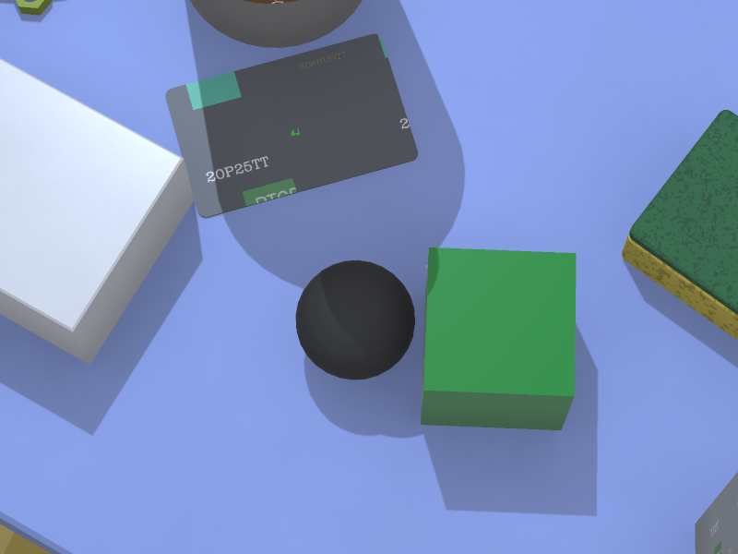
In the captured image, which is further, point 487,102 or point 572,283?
point 487,102

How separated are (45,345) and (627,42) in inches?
9.82

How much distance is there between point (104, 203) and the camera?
28.33 inches

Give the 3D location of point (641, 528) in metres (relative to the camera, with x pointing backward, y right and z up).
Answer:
(-0.731, 0.097, -0.090)

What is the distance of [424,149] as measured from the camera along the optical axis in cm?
77.4

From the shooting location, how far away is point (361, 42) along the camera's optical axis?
78.6 cm

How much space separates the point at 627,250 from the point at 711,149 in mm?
48

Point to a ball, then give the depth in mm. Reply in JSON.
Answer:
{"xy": [355, 319], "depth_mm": 710}

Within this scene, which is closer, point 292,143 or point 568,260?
point 568,260

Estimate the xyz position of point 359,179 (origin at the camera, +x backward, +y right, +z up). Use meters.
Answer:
(-0.771, -0.004, 0.037)

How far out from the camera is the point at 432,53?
2.579 ft

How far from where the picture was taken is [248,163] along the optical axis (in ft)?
2.53

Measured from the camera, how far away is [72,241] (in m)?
0.71

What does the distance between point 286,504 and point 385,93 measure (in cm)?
16.2

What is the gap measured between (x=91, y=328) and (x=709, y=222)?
0.22 m

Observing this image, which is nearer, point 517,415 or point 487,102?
point 517,415

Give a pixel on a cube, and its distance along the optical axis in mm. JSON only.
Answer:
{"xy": [498, 339], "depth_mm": 699}

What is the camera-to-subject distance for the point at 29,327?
74.5 cm

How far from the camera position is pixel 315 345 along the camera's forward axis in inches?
28.29
